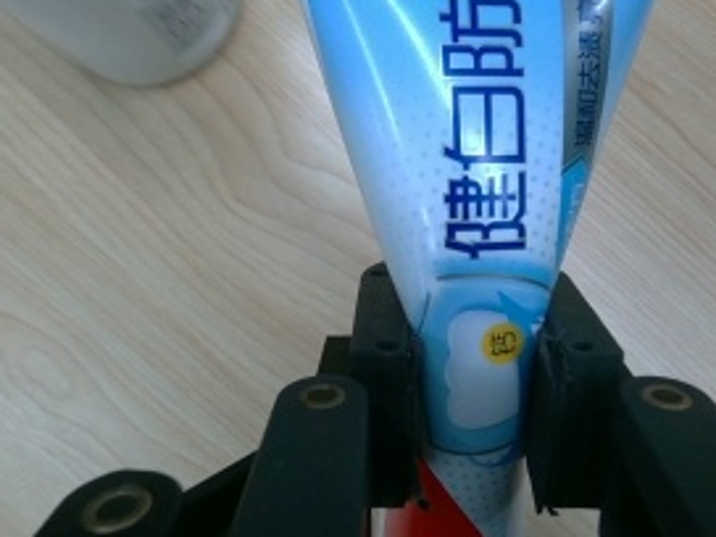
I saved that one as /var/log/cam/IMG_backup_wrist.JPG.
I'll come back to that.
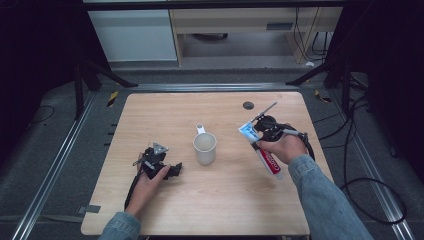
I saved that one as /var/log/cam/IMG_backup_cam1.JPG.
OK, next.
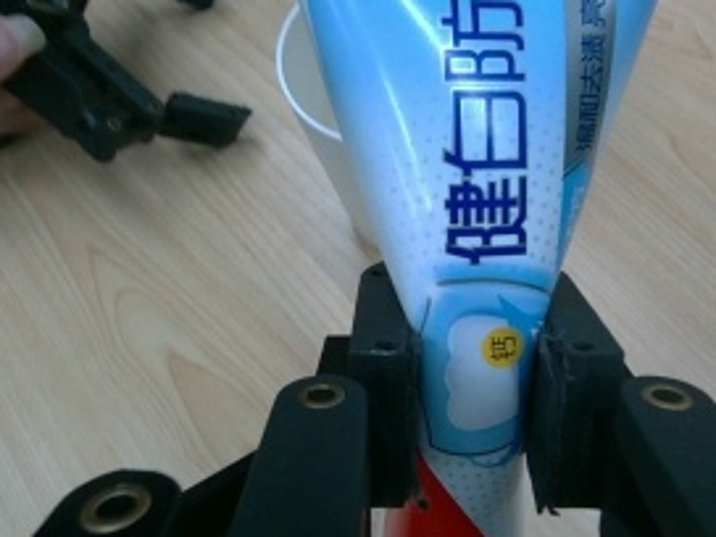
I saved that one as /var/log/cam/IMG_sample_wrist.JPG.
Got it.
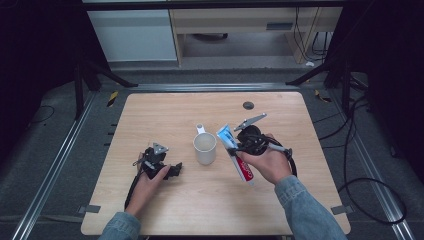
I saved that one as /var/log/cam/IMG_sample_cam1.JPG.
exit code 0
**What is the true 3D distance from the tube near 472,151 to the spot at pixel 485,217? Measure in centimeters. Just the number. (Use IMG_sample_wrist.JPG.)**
0.9

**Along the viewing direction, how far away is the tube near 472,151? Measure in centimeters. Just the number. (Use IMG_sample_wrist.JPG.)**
7.4

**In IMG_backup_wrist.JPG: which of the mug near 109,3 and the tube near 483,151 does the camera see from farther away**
mug

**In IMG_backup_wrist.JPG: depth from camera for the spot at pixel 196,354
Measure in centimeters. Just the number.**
21.5

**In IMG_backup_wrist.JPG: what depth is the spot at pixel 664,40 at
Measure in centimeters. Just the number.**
20.5

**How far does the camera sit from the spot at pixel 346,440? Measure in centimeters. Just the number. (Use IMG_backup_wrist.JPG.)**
6.3

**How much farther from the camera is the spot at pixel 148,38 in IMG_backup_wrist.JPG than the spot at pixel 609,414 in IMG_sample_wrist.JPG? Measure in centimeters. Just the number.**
12.5

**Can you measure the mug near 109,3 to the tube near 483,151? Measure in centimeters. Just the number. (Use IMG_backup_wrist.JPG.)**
15.0

